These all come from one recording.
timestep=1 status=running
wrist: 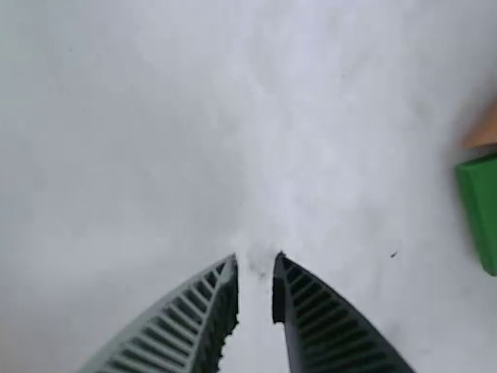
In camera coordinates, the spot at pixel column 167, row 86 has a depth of 5.3 inches.
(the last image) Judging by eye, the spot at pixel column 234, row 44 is 5.2 inches from the camera.
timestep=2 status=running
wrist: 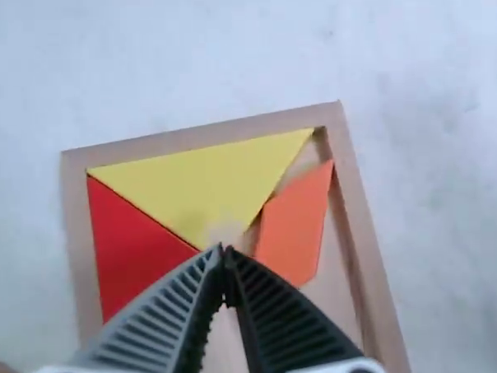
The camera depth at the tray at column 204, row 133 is 6.3 inches.
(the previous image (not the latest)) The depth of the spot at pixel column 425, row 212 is 5.2 inches.
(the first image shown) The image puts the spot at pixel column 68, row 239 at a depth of 5.8 inches.
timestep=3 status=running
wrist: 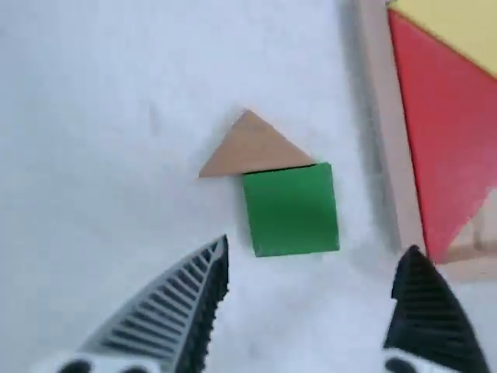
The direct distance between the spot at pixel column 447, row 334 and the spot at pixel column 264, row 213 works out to 3.0 inches.
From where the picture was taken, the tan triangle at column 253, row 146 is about 5.5 inches away.
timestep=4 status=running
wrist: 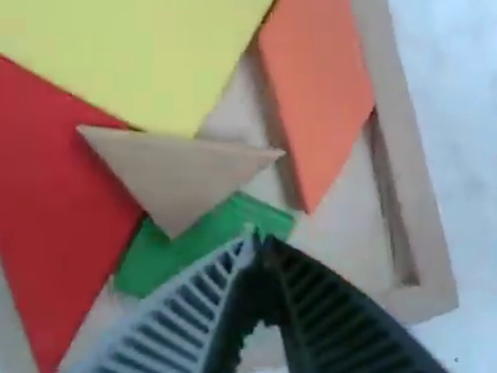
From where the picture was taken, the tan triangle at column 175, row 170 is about 5.5 inches away.
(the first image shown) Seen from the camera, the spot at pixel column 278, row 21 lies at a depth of 5.1 inches.
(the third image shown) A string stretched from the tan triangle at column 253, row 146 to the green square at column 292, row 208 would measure 1.2 inches.
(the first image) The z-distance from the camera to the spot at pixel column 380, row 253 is 5.3 inches.
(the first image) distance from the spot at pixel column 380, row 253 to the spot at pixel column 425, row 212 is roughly 0.7 inches
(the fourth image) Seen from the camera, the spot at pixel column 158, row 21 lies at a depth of 5.4 inches.
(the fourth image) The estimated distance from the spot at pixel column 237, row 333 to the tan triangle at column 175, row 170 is 1.9 inches.
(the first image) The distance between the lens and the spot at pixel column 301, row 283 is 4.2 inches.
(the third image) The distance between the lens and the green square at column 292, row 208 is 5.6 inches.
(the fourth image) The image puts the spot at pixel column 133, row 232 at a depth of 5.8 inches.
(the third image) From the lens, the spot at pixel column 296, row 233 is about 5.7 inches away.
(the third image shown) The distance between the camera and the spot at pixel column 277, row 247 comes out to 5.8 inches.
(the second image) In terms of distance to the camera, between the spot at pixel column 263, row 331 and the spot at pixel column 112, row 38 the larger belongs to the spot at pixel column 112, row 38.
